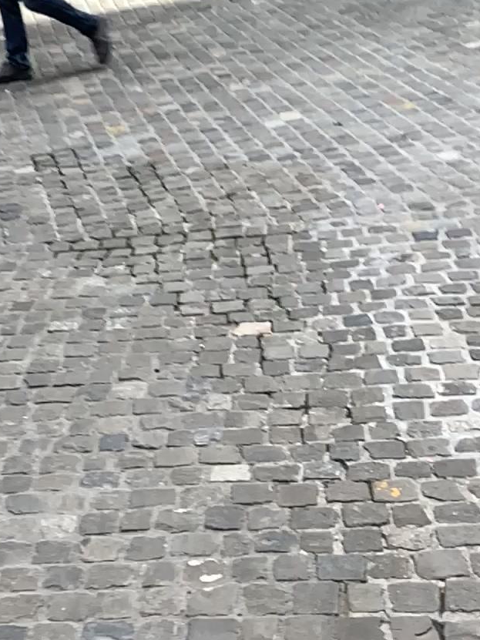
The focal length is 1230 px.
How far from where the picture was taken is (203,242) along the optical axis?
183 inches

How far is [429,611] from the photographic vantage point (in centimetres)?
242

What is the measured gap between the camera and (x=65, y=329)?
3938mm

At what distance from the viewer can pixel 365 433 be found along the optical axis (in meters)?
3.13

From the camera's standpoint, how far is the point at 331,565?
8.49 ft

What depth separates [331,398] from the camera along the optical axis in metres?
3.33

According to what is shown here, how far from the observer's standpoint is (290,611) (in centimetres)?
244

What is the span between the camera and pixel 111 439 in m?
3.18
